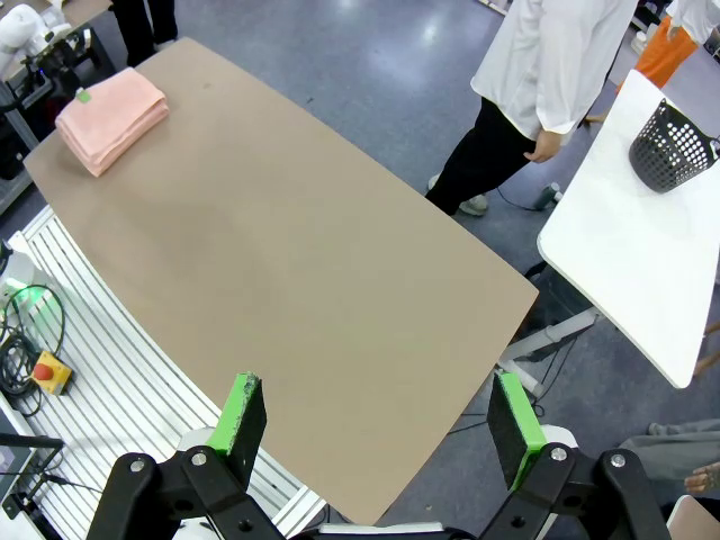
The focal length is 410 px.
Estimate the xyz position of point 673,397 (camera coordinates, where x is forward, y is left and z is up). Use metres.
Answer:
(1.724, -1.737, -0.674)

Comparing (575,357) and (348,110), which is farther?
(348,110)

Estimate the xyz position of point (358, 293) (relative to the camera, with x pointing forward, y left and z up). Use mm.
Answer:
(771, 6, -31)

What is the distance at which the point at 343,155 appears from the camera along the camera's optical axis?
0.881 metres

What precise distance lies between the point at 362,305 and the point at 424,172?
1376 millimetres

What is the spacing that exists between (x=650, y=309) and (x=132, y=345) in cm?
126.7

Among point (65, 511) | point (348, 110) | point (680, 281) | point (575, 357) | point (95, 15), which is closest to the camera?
point (65, 511)

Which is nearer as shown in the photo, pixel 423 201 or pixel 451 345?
pixel 451 345

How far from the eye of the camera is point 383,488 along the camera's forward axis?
646mm

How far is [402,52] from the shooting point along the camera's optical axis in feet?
7.572

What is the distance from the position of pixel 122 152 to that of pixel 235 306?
48.1 centimetres

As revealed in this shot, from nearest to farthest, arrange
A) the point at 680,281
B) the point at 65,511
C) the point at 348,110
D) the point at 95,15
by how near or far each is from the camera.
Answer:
the point at 65,511, the point at 680,281, the point at 95,15, the point at 348,110

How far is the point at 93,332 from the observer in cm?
80.1

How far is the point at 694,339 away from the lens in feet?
2.799

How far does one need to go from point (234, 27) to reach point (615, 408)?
3.159 metres

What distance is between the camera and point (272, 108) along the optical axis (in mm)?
909

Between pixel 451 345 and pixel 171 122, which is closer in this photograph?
pixel 451 345

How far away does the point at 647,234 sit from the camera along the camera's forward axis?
952mm

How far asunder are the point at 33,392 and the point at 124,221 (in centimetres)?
48.8

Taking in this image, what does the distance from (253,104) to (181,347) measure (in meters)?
0.595

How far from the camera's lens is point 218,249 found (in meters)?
0.765

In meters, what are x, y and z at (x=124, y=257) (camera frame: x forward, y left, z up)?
(0.732, 0.483, 0.040)

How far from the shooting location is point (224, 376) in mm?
682
